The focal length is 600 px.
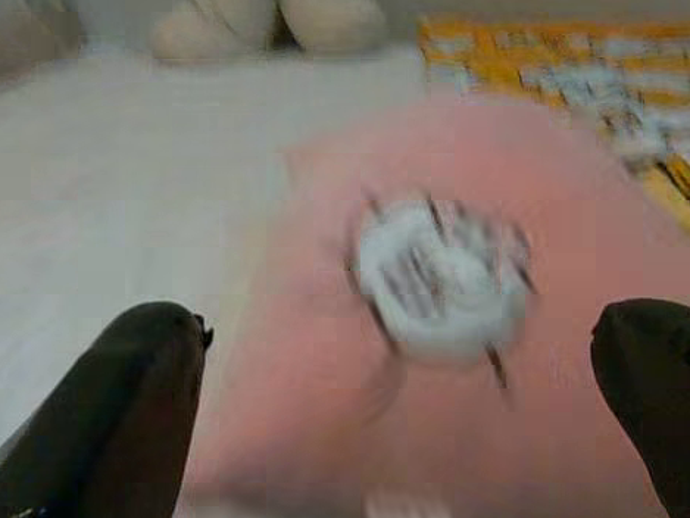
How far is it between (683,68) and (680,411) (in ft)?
3.26

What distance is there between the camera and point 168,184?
25.09 inches

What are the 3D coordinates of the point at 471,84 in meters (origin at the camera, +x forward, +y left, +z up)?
(0.889, -0.189, 0.260)

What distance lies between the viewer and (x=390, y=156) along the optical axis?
290 mm

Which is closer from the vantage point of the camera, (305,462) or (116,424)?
(116,424)

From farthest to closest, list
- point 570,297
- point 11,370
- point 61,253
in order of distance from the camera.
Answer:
1. point 61,253
2. point 11,370
3. point 570,297

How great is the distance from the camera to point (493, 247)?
22.8 cm

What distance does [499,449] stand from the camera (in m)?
0.18

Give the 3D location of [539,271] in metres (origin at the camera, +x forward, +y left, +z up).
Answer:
(0.220, -0.072, -0.005)

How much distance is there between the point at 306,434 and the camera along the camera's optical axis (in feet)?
0.61

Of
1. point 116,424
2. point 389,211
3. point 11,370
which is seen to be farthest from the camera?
point 11,370

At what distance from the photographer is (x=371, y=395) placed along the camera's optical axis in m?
0.19

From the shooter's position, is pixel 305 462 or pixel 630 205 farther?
pixel 630 205

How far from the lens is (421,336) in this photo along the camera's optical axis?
0.20m

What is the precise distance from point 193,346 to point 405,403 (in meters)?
0.11

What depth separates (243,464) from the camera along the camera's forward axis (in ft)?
0.61

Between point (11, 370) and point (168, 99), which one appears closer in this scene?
point (11, 370)

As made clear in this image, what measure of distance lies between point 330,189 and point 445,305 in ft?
0.31

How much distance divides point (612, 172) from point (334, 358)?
19.6 cm

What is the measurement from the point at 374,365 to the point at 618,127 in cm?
59.9

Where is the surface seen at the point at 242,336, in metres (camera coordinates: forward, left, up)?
(0.215, 0.037, -0.028)

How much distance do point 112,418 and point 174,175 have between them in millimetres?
621

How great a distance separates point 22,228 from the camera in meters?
0.57
